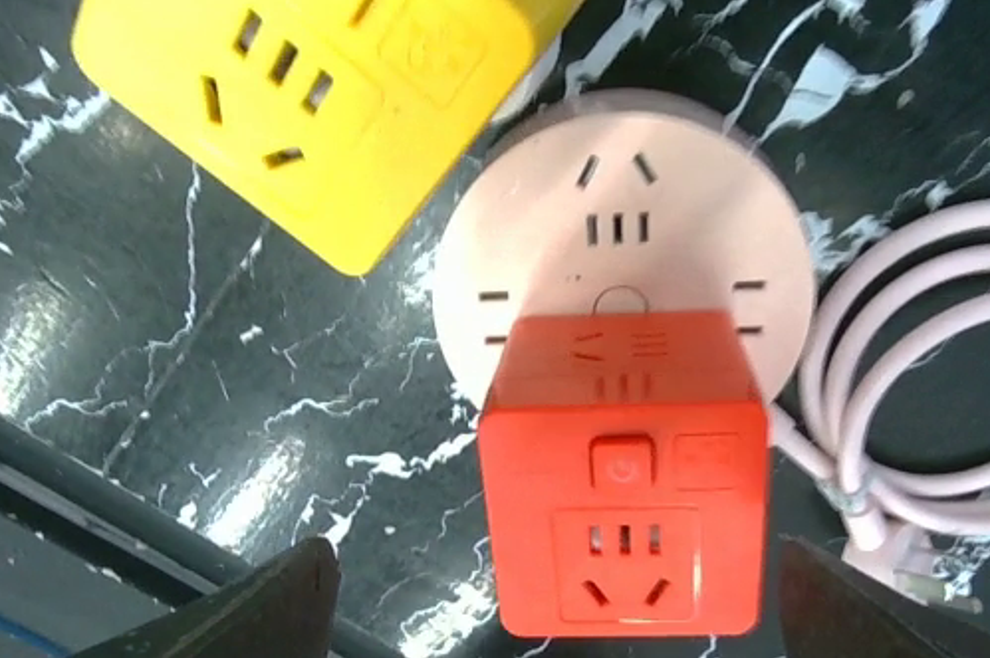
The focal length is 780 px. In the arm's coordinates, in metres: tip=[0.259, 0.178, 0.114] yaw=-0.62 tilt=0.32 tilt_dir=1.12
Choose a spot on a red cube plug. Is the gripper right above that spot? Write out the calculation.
Red cube plug: at (627, 500)
Where the gripper would land: (558, 507)
Gap right in the image ≈ 0.014 m
Gap up in the image ≈ 0.003 m
Image right, in the arm's axes = (cos(yaw), sin(yaw)) = (cos(-0.62), sin(-0.62)) = (0.814, -0.581)
Image up, in the arm's axes = (-sin(yaw), cos(yaw)) = (0.581, 0.814)
Move = gap right * image right + gap up * image up = 0.014 * (0.814, -0.581) + 0.003 * (0.581, 0.814) = (0.013, -0.006) m
Target = tip + move = (0.259, 0.178) + (0.013, -0.006) = (0.272, 0.172) m
Length of the move = sqrt(0.013^2 + (-0.006)^2) = 0.014 m
Lined up (within 0.02 m)? 0.014 < 0.02, so yes
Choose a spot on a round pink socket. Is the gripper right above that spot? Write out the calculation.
Round pink socket: at (608, 203)
Where the gripper would land: (558, 507)
Gap right in the image ≈ 0.008 m
Gap up in the image ≈ 0.047 m
Image right, in the arm's axes = (cos(yaw), sin(yaw)) = (cos(-0.62), sin(-0.62)) = (0.814, -0.581)
Image up, in the arm's axes = (-sin(yaw), cos(yaw)) = (0.581, 0.814)
Move = gap right * image right + gap up * image up = 0.008 * (0.814, -0.581) + 0.047 * (0.581, 0.814) = (0.034, 0.034) m
Target = tip + move = (0.259, 0.178) + (0.034, 0.034) = (0.293, 0.212) m
Length of the move = sqrt(0.034^2 + 0.034^2) = 0.048 m
Lined up (within 0.02 m)? 0.048 >= 0.02, so no
